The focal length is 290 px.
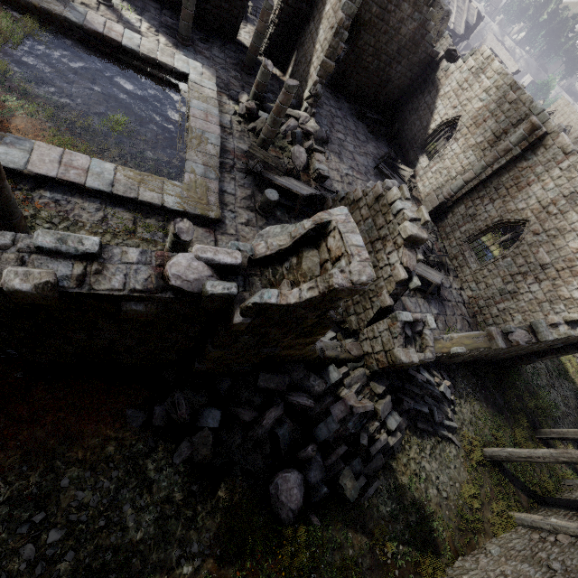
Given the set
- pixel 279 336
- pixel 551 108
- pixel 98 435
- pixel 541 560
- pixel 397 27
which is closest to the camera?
pixel 279 336

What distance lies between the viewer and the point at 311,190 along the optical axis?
12500 millimetres

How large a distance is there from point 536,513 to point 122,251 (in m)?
15.9

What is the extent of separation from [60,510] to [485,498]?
40.9ft

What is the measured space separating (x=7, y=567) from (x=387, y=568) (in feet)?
26.2

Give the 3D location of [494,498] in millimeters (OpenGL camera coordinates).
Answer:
(7243, -7370, -10188)

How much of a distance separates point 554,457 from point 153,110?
19.3 metres

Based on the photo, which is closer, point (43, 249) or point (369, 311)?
point (43, 249)

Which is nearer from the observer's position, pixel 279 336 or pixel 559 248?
pixel 279 336

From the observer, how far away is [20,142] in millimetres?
8070

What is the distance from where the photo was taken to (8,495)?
498 centimetres

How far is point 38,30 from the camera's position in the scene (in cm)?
1084

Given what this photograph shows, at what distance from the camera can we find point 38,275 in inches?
117

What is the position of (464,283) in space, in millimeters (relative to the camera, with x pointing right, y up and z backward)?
(10162, 340, -16719)

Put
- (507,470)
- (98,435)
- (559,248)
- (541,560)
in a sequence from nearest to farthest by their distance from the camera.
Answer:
(98,435) < (541,560) < (507,470) < (559,248)

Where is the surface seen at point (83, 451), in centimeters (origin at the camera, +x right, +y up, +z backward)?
(-408, -322, -574)

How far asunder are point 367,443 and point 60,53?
1744 cm

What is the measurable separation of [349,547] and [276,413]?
378cm

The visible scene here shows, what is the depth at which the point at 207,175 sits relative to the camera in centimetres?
1095

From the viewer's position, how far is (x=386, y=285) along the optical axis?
30.7 ft

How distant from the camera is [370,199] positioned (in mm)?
10336

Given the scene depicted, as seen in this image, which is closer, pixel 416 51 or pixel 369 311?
pixel 369 311

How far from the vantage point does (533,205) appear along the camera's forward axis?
14188 mm
